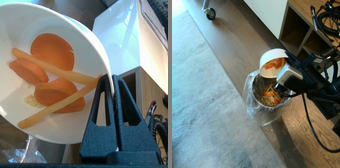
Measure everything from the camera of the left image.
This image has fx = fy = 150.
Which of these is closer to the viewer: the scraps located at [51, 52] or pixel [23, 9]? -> Pixel [23, 9]
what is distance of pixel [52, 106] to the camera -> 15.3 cm
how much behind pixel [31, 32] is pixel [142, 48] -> 38.4 cm
